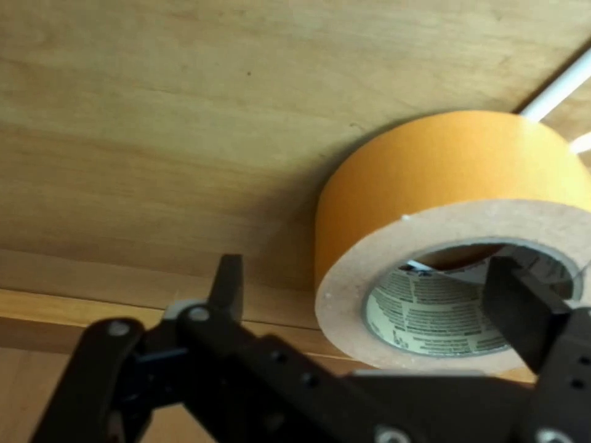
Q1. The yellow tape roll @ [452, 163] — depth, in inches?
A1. About 6.1 inches.

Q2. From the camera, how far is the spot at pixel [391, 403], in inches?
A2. 3.5 inches or so.

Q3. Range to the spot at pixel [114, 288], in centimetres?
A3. Looks like 27.1 centimetres.

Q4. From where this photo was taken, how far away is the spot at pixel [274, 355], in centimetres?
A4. The depth is 9.2 centimetres.

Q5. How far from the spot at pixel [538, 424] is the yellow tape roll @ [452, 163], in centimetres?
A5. Somewhere around 9.9 centimetres.

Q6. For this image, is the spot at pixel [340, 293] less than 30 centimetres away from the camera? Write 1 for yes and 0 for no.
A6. 1

